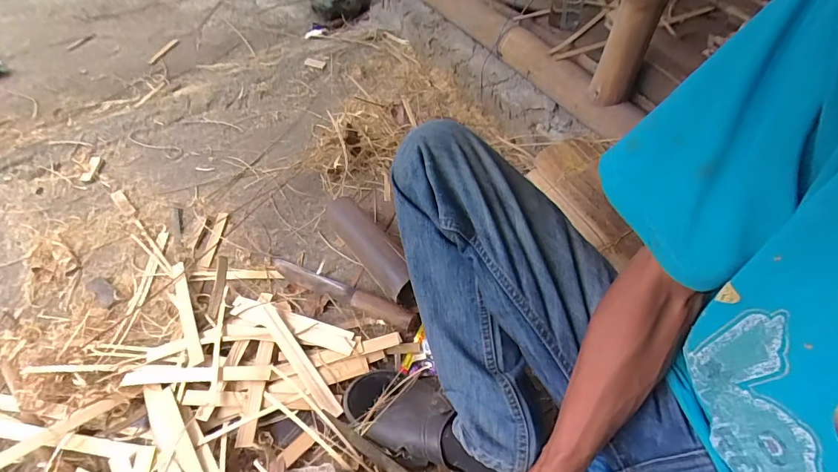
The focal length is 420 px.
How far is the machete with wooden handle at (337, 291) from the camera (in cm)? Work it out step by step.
Edge pixels: (272, 262), (418, 326)
True size: about 28.6 cm
Apparent size = sqrt((418 - 272)^2 + (326 - 262)^2) = 159 px
Depth = focal length * true size / apparent size = 420 * 28.6 / 159 = 75.5 cm
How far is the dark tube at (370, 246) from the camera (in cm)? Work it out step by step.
Edge pixels: (331, 201), (415, 306)
True size: about 25.5 cm
Apparent size = sqrt((415 - 331)^2 + (306 - 201)^2) = 134 px
Depth = focal length * true size / apparent size = 420 * 25.5 / 134 = 79.9 cm
